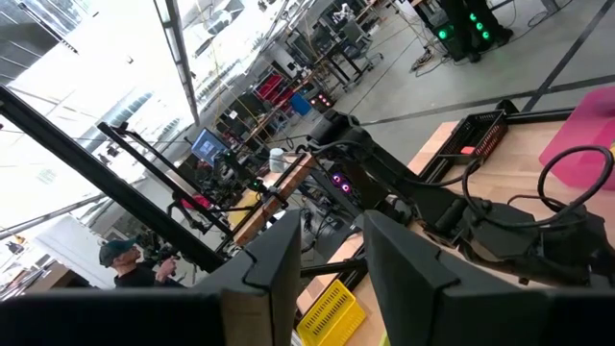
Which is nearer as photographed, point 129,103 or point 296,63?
point 129,103

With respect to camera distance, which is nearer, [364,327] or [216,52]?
[364,327]

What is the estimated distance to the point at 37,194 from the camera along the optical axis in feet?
12.551

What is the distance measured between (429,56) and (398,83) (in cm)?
54.4

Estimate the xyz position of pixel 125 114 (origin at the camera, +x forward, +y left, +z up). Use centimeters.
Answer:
(402.9, 234.1, 72.0)

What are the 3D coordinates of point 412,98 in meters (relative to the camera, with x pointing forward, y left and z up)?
(3.837, -1.313, 0.885)

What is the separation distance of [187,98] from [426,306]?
478.8 centimetres

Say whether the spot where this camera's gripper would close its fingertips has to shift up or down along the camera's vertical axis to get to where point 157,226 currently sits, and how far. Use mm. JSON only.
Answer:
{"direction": "down", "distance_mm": 98}

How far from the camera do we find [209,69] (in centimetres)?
447.3

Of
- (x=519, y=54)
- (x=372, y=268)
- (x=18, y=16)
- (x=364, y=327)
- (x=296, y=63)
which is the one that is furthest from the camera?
(x=296, y=63)

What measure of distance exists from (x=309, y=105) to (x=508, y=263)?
494.2 cm

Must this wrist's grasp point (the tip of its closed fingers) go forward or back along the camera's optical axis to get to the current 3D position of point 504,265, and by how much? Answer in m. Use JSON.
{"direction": "forward", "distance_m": 0.271}

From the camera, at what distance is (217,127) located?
464.0 centimetres

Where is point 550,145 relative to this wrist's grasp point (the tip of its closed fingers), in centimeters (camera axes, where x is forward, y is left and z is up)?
(43.6, -41.9, 6.2)

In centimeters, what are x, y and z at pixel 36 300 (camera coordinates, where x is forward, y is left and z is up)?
(3.4, 3.0, -1.4)

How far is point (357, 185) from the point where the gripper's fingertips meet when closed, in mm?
641

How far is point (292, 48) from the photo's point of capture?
4.900 meters

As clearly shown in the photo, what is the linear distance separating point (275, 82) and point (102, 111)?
7.832ft

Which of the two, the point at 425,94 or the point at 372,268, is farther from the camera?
the point at 425,94

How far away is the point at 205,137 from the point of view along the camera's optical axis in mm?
3308

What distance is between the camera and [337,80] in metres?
5.345

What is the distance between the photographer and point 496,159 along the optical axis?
0.730 meters

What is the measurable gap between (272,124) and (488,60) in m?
3.016

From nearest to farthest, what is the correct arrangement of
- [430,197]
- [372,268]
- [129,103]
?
[372,268] < [430,197] < [129,103]

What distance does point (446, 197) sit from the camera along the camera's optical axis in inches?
18.27

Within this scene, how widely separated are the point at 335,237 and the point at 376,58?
4.079 metres

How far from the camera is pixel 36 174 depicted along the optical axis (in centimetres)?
369.4
